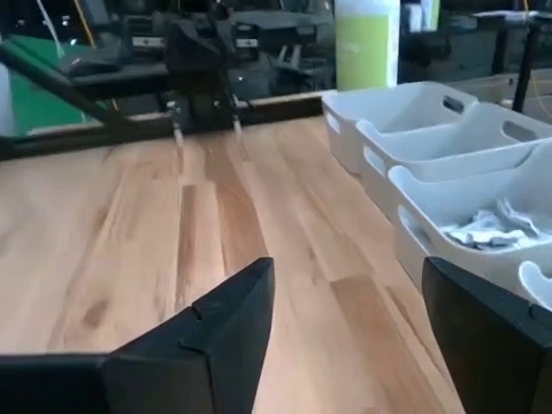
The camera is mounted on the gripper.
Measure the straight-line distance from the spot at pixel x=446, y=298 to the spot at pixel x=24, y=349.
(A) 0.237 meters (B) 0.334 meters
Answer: B
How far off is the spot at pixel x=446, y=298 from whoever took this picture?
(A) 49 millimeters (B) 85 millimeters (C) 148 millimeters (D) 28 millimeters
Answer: B
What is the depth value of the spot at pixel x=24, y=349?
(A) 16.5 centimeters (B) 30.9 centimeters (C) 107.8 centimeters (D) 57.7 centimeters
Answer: B
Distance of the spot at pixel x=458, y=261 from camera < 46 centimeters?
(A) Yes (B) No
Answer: A
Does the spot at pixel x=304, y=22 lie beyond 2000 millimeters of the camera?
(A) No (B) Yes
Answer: A
